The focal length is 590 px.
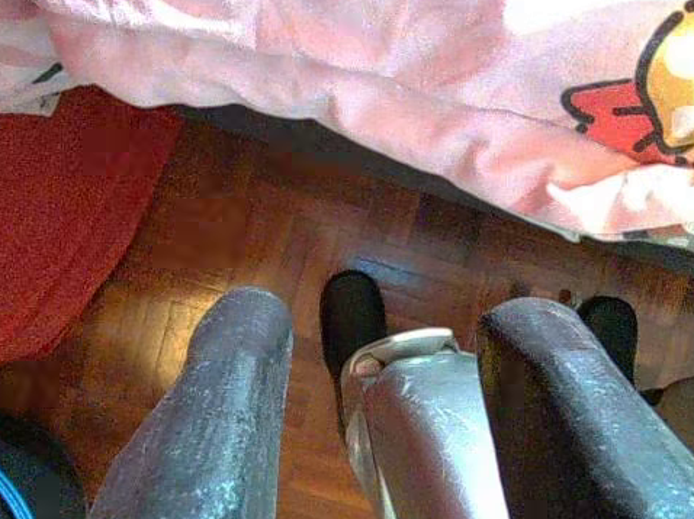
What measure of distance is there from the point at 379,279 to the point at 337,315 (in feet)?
0.222

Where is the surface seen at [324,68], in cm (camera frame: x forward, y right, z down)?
(24.6, -1.0, -7.9)

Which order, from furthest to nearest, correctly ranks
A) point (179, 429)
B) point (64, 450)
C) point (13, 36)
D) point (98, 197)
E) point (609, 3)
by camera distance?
point (64, 450)
point (98, 197)
point (13, 36)
point (609, 3)
point (179, 429)

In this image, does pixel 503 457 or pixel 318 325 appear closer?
pixel 503 457

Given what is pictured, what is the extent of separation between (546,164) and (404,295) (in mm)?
424

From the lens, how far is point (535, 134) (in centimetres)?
24.6

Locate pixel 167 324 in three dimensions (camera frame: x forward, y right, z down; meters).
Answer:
(0.664, -0.206, 0.074)

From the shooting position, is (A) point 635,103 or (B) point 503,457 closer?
(B) point 503,457

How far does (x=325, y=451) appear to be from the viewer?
672mm

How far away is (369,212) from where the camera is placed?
26.09 inches

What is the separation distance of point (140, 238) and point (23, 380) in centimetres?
21.4

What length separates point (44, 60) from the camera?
0.297m

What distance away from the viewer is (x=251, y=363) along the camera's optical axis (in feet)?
0.241

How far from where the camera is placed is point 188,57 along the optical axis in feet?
0.821

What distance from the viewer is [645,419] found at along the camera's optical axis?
0.209 ft

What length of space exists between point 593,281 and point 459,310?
157 mm

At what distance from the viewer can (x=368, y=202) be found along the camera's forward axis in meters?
0.662

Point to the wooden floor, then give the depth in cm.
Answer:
(282,250), 66.3 cm
